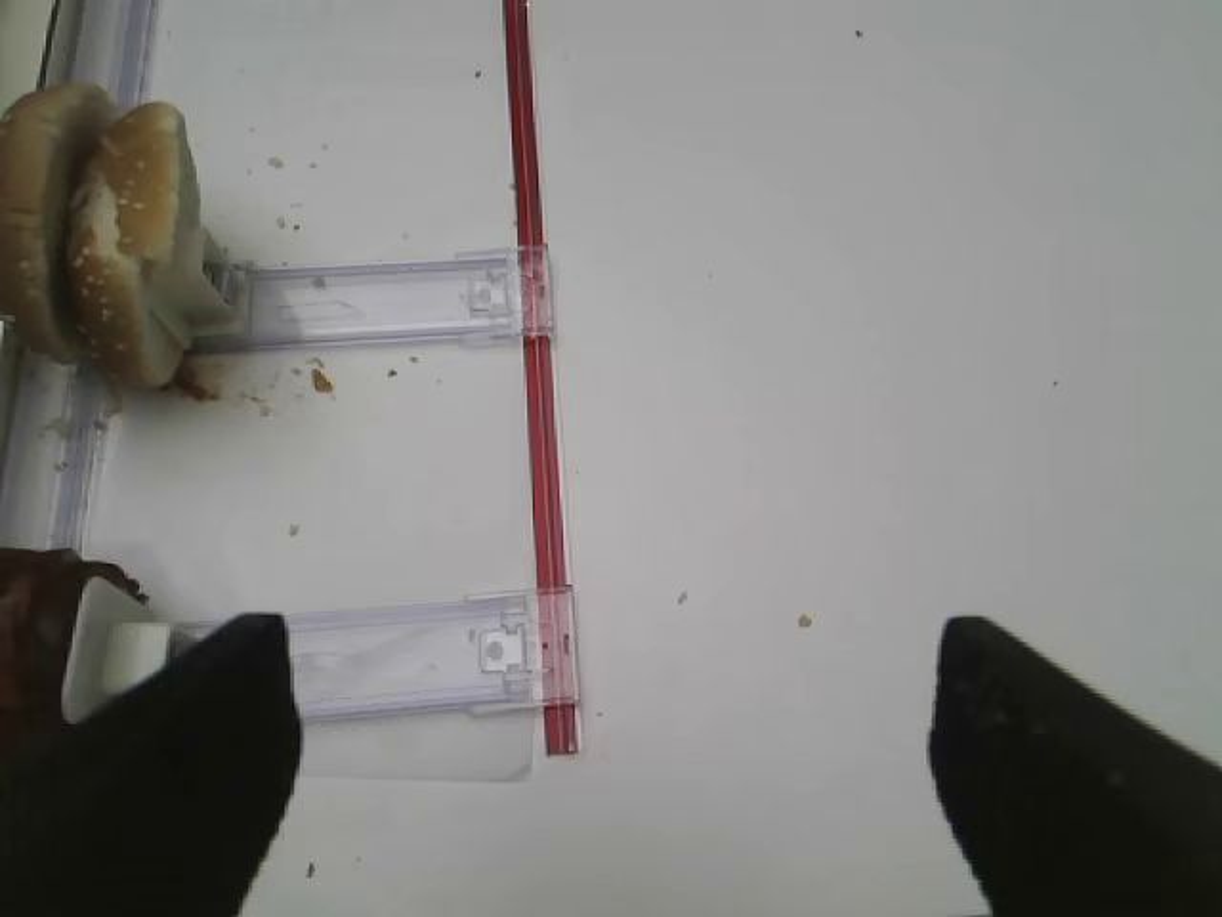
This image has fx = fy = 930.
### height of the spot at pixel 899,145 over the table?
about 0.0 centimeters

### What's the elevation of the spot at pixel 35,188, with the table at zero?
about 9.2 centimeters

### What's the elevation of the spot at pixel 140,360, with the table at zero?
about 4.5 centimeters

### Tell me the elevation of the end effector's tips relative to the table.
about 19.7 centimeters

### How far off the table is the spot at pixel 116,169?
about 8.3 centimeters

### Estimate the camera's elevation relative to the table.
about 31.9 centimeters

